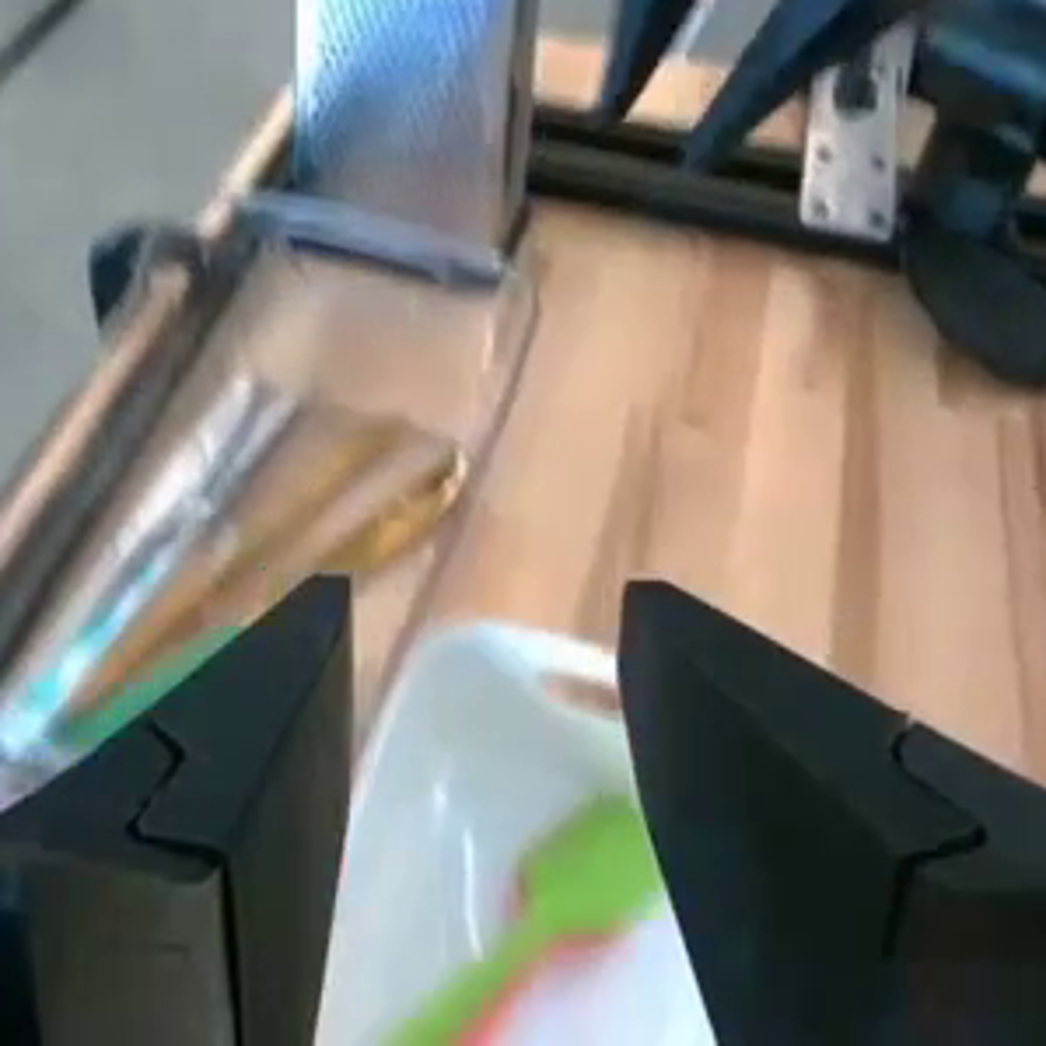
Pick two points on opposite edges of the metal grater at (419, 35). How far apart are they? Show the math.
Actual span ≈ 11.0 cm
Edge pixels: (296, 26), (529, 43)
Span in the image = √((529 - 296)² + (43 - 26)²) = 234 px
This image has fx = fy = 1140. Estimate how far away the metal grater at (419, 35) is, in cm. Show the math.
Distance from the camera = focal length · actual span / span in the image = 1140 · 11.0 / 234 = 53.6 cm
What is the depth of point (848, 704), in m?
0.08
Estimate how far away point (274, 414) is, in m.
0.55
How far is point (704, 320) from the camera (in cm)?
59.7
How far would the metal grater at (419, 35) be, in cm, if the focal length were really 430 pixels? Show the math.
Distance from the camera = focal length · actual span / span in the image = 430 · 11.0 / 234 = 20.2 cm
